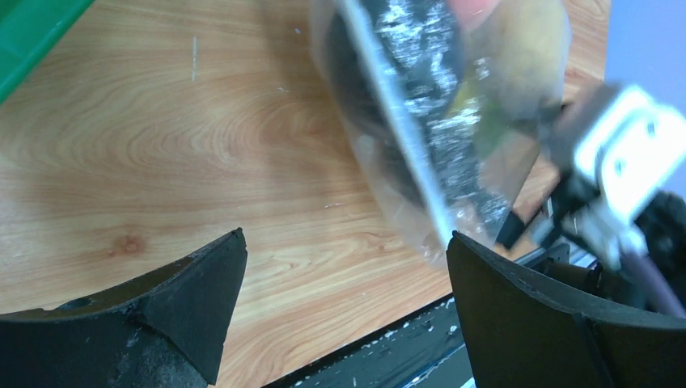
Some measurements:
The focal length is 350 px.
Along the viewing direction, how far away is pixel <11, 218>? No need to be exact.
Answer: Close to 6 inches.
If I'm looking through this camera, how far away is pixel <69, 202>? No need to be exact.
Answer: 6 inches from the camera.
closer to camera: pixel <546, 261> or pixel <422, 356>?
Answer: Pixel <422, 356>, it seems.
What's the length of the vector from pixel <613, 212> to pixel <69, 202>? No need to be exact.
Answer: Approximately 10 inches.
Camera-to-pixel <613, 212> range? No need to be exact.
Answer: Somewhere near 6 inches.
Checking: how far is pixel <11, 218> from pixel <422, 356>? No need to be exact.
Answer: Best guess: 13 inches.
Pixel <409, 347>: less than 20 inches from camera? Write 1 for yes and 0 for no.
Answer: 1
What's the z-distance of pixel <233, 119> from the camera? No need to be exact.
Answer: It's 8 inches away.
